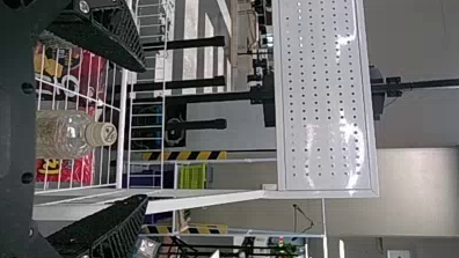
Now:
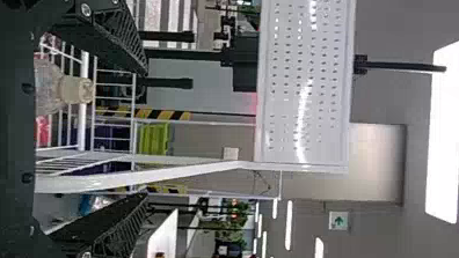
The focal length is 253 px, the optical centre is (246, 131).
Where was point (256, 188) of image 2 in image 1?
[298, 224]
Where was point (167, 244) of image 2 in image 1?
out of view
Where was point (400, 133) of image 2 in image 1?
[457, 156]
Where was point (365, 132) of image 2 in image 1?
[416, 157]
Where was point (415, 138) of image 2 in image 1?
out of view
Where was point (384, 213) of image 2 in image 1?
[455, 252]
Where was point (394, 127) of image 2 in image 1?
[449, 150]
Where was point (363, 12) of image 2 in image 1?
[393, 36]
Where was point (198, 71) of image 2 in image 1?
[231, 111]
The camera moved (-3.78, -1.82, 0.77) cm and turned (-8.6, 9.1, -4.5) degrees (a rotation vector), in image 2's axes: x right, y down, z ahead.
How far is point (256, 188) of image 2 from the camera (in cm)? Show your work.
Same point in image 1: (298, 224)
Lens distortion: small
Without the rotation = (298, 224) rotated by (8.6, -9.1, 4.5) degrees = (250, 184)
Parallax in x = 250 - 256 = -6 px, too small to triangulate
Depth ≈ 205.2 cm
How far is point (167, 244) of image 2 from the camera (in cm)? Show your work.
Same point in image 1: out of view, so can't triangulate
Depth ≈ 157.0 cm
